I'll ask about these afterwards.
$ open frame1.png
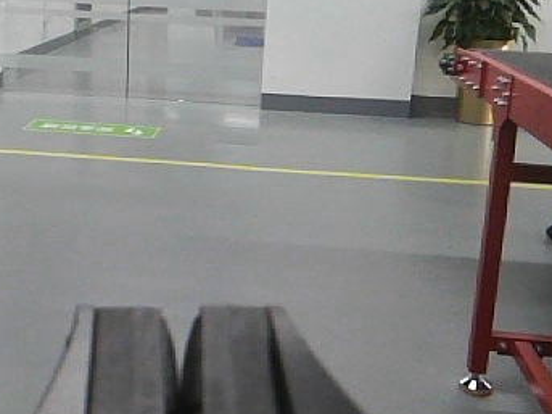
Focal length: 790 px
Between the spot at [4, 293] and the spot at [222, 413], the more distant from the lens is the spot at [4, 293].
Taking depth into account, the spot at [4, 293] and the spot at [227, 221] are 1.0 m apart.
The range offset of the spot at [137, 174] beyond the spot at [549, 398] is 1.8 m.
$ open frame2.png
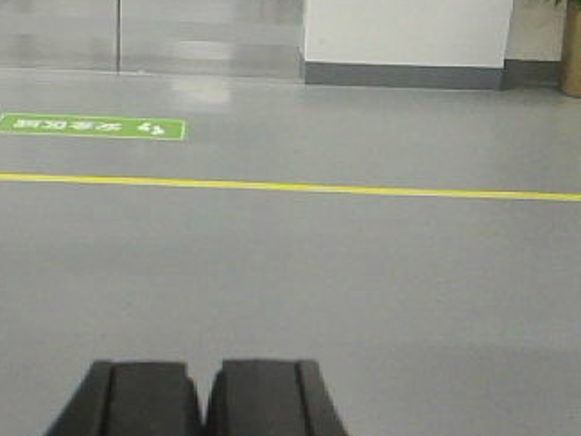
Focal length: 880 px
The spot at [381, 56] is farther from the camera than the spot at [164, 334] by 2.3 m.
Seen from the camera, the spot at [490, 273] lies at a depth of 2.4 m.
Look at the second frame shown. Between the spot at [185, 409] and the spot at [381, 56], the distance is 4.2 m.
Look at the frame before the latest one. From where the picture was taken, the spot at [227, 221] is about 3.0 m away.
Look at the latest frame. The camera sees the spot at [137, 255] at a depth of 2.3 m.
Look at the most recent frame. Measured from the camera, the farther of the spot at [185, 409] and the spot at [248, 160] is the spot at [248, 160].
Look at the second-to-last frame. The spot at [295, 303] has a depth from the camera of 2.4 m.
